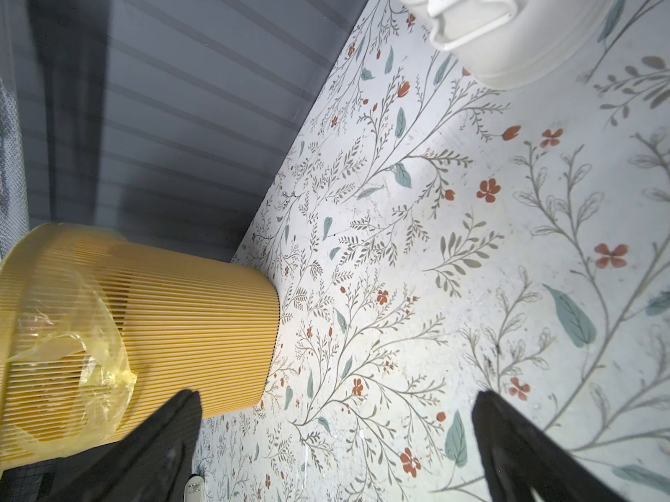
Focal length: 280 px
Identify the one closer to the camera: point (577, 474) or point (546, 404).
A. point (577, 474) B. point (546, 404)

A

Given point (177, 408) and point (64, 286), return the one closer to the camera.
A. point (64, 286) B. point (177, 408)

B

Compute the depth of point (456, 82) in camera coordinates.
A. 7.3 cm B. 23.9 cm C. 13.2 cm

B

